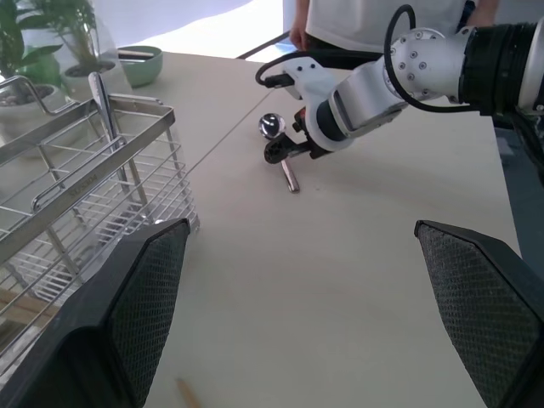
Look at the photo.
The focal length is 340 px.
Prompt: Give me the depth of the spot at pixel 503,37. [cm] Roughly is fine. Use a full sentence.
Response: Looking through the camera, the spot at pixel 503,37 is about 23 cm away.

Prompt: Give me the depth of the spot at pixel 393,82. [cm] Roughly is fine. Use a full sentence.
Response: Looking through the camera, the spot at pixel 393,82 is about 27 cm away.

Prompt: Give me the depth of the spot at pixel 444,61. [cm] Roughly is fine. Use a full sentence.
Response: Looking through the camera, the spot at pixel 444,61 is about 26 cm away.

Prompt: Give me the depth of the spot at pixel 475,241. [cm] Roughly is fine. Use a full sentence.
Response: Looking through the camera, the spot at pixel 475,241 is about 8 cm away.

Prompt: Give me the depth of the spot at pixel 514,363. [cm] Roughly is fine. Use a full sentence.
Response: Looking through the camera, the spot at pixel 514,363 is about 6 cm away.

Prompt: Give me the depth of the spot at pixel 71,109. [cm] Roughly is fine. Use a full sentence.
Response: Looking through the camera, the spot at pixel 71,109 is about 28 cm away.

